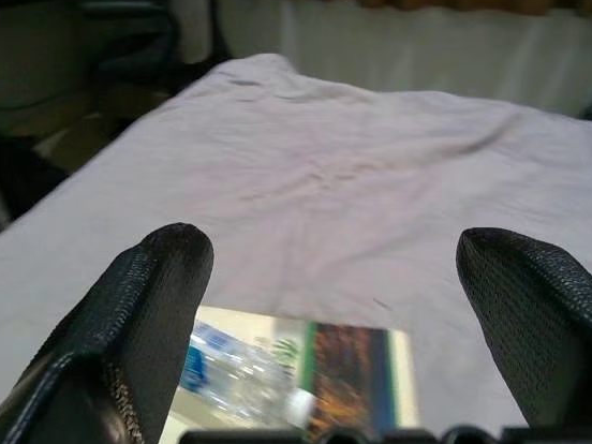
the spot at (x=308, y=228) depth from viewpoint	57.9 cm
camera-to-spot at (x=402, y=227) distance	59.2 cm
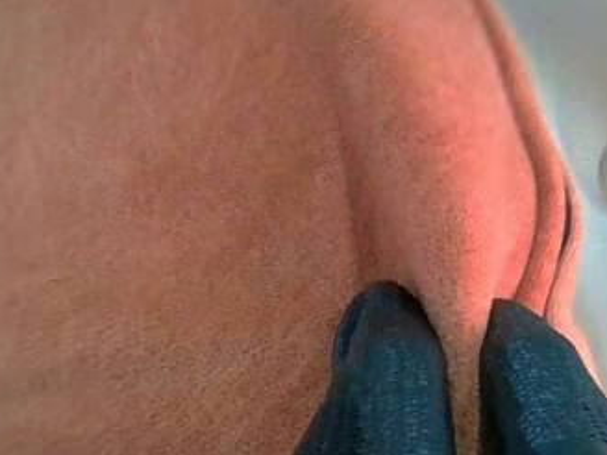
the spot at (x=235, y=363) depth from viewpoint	11.0 cm
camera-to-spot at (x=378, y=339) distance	7.7 cm
